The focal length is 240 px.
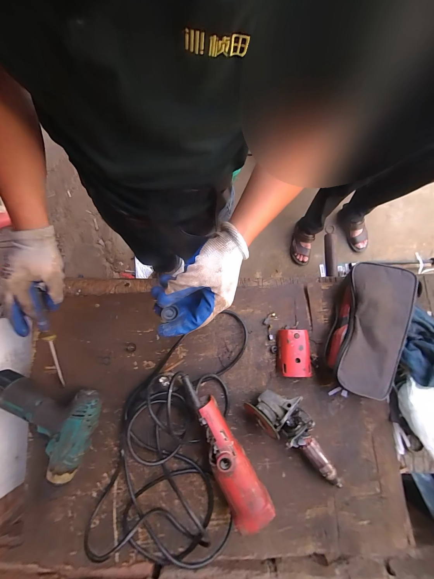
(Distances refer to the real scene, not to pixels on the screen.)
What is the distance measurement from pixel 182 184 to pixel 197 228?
0.455 ft

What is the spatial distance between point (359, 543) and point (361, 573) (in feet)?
0.542

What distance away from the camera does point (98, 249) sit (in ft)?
4.223

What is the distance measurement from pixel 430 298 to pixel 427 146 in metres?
0.512

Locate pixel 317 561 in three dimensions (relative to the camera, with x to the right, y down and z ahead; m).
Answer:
(0.210, 0.567, 0.500)

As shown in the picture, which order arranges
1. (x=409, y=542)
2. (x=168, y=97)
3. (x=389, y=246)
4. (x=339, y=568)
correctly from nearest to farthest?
1. (x=168, y=97)
2. (x=409, y=542)
3. (x=339, y=568)
4. (x=389, y=246)

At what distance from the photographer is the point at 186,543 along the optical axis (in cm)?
41.3

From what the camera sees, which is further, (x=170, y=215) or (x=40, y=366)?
(x=40, y=366)

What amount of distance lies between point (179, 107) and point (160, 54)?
0.164 feet

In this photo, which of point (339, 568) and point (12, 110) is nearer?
point (12, 110)

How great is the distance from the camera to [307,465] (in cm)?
43.3

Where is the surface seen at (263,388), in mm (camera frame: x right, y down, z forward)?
(89, 190, 458)

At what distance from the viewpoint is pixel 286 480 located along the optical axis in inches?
16.86

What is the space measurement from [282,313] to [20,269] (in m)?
0.448

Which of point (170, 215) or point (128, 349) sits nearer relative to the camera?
point (170, 215)

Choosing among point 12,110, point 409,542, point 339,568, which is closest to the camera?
point 12,110

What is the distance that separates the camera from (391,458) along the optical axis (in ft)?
1.398

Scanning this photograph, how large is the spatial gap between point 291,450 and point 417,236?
4.825 ft

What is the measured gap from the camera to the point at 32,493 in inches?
16.21

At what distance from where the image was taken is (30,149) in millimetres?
355

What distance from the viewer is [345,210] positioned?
1.308 metres

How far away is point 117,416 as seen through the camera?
1.470 feet

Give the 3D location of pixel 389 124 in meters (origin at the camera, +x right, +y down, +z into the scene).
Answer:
(0.543, -0.520, 0.756)
